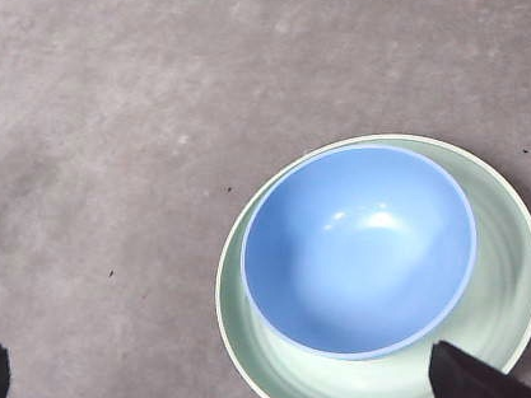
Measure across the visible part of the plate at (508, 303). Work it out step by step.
Physical size: about 19.8 cm
Opposite edges: (246, 380), (511, 186)
Apparent size = sqrt((511 - 246)^2 + (380 - 186)^2) = 328 px
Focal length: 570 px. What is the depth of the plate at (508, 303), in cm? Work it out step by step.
Depth = focal length * physical size / apparent size = 570 * 19.8 / 328 = 34.4 cm
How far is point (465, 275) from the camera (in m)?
0.302
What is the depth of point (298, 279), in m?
0.386
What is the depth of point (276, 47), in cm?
50.9
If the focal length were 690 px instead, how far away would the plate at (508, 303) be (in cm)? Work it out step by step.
Depth = focal length * physical size / apparent size = 690 * 19.8 / 328 = 41.7 cm
